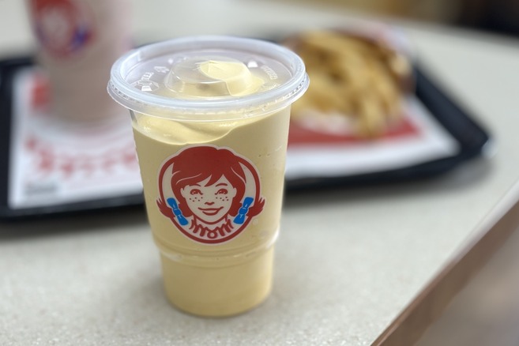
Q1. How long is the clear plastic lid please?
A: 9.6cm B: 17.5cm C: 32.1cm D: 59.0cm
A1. A

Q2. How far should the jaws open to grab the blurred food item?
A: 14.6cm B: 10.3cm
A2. B

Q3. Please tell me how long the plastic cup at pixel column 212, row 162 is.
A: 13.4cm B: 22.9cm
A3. A

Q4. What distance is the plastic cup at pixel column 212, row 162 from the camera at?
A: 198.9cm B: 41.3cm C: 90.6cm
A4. B

